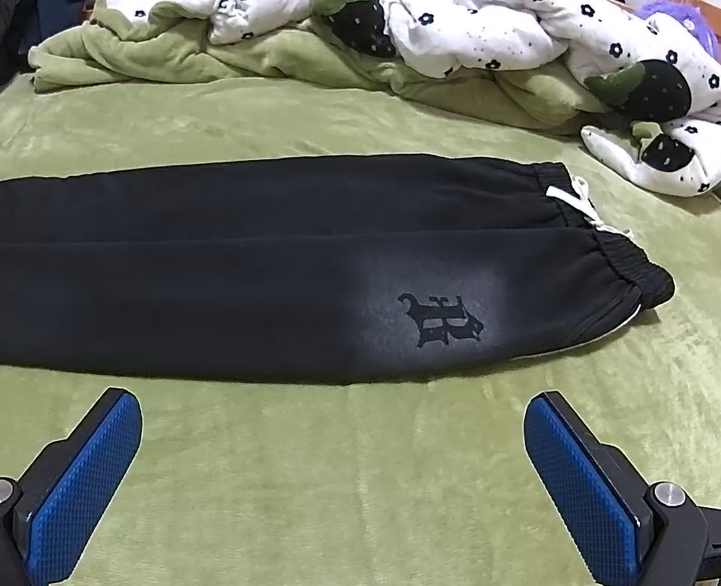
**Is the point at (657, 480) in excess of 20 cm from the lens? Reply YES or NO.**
YES

